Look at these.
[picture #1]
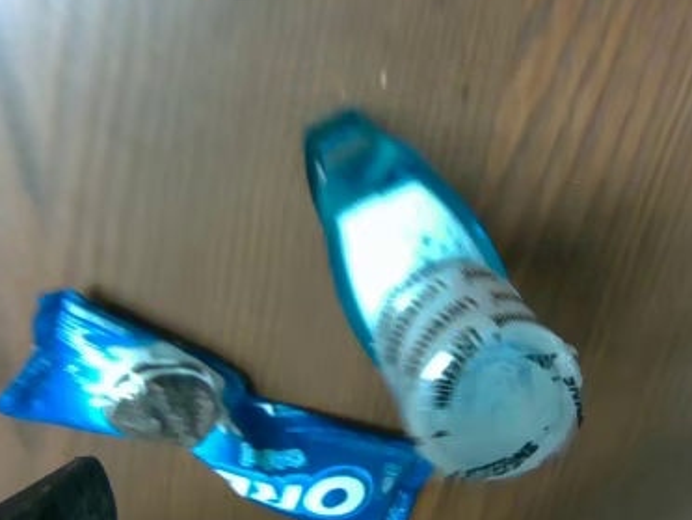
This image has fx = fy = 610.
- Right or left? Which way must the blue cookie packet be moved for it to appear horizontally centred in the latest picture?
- right
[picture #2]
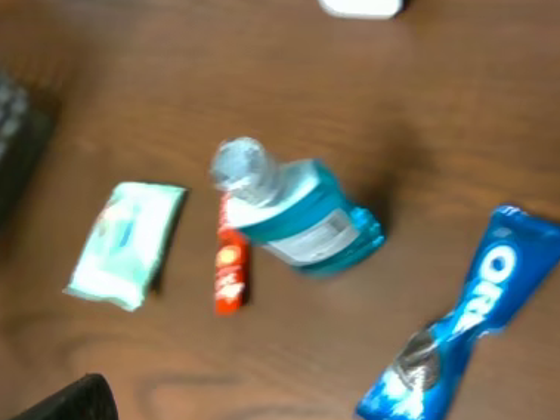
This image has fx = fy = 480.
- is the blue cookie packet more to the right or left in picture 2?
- right
